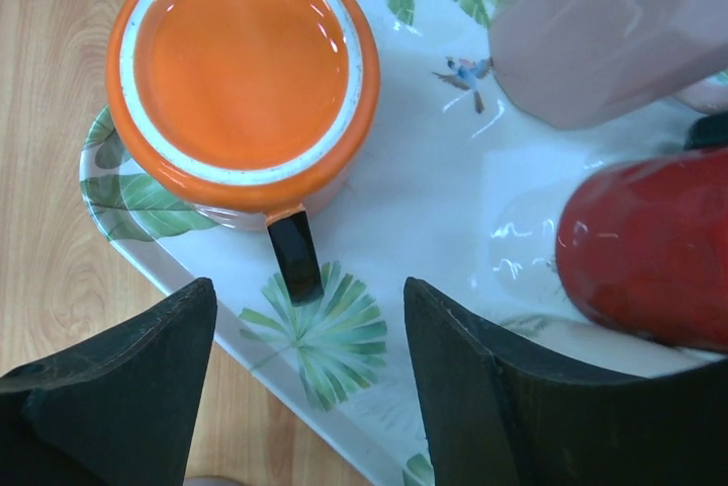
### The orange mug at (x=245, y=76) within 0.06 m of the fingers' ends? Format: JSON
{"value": false}

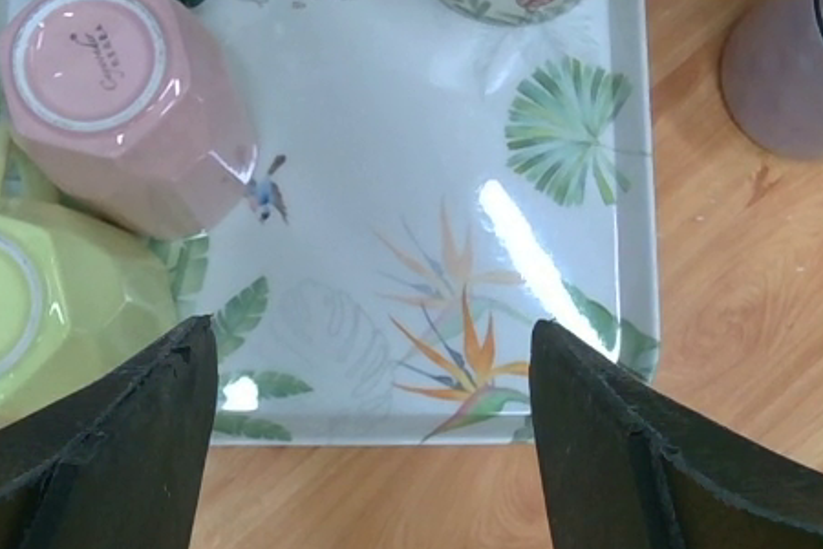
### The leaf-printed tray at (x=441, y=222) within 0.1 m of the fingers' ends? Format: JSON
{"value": false}

